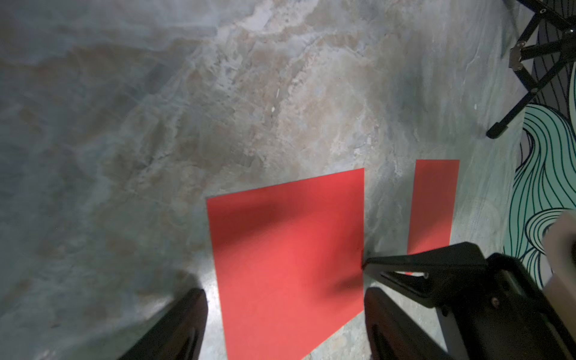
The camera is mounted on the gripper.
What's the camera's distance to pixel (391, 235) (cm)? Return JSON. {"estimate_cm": 19.4}
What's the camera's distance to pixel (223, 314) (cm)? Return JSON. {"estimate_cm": 10.9}
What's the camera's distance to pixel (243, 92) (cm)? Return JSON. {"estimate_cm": 10.2}
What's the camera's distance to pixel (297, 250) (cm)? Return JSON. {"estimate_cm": 13.1}
